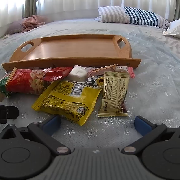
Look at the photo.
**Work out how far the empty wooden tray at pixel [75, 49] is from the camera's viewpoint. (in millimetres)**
Approximately 349 mm

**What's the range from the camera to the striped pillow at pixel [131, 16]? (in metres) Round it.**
Approximately 1.05 m

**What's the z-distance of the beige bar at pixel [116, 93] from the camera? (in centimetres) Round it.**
Approximately 16 cm

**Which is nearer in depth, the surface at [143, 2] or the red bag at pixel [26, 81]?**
The red bag at pixel [26, 81]

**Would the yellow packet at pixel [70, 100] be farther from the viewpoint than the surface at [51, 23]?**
No

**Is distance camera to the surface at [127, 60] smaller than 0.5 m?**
Yes

